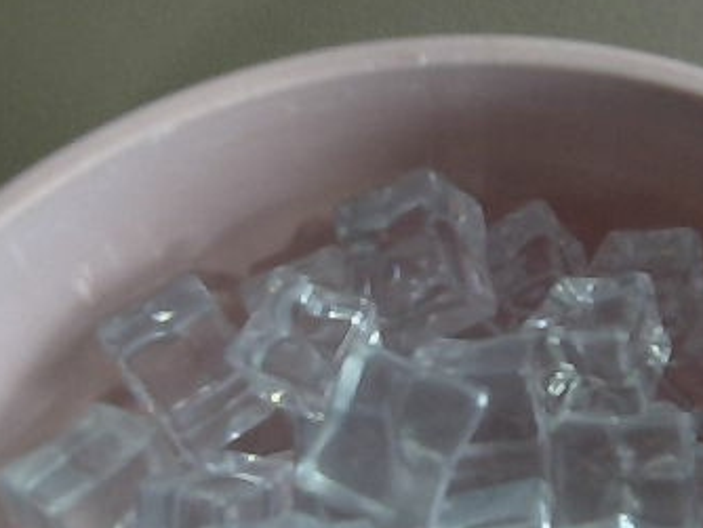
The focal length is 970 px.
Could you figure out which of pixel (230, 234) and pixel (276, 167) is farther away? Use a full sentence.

Given pixel (230, 234) and pixel (276, 167), the farther one from the lens is pixel (230, 234).

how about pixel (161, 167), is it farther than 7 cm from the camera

yes

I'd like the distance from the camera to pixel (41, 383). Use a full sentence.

The range from the camera to pixel (41, 383) is 17.3 cm.

